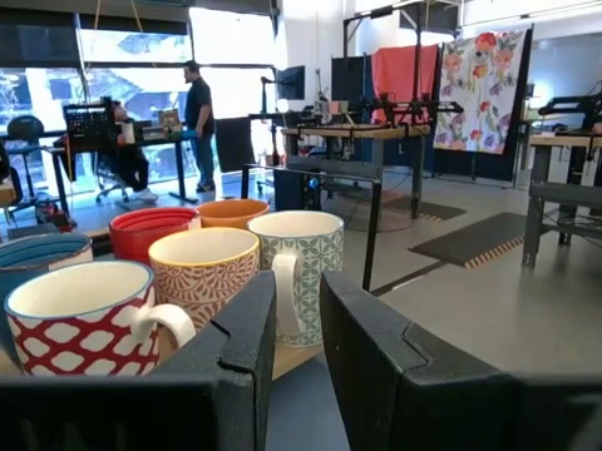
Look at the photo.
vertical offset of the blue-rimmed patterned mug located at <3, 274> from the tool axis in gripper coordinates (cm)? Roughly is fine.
down 8 cm
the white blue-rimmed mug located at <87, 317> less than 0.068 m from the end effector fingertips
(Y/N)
N
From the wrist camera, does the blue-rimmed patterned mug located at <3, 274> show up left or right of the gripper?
left
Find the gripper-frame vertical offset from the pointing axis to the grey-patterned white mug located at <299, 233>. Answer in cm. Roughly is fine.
down 7 cm
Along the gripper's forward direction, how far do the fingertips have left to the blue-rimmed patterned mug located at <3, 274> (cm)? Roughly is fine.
about 17 cm
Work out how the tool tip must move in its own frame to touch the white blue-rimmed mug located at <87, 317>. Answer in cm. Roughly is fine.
left 11 cm; down 7 cm; forward 10 cm
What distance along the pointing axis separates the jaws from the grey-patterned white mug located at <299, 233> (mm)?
about 227 mm
